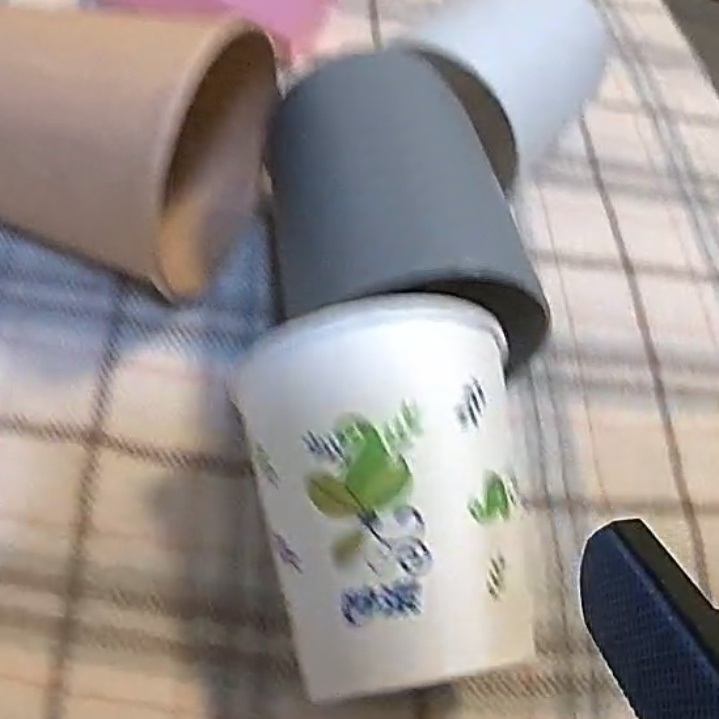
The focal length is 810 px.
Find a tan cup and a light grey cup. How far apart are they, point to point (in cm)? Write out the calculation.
Tan cup: pixel (94, 144), depth ≈ 21.1 cm
Light grey cup: pixel (520, 53), depth ≈ 25.7 cm
Difference in the image plane ≈ 14.1 cm
Depth difference = 25.7 - 21.1 = 4.6 cm
Distance = √(difference in the image plane² + depth difference²) = √(14.1² + 4.6²) = 14.8 cm
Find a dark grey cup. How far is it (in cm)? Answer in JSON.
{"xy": [389, 197], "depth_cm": 20.5}
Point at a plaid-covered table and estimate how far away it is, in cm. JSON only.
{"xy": [42, 445], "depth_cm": 22.7}
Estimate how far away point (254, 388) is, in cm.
18.5
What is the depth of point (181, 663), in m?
0.191
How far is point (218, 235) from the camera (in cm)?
27.7
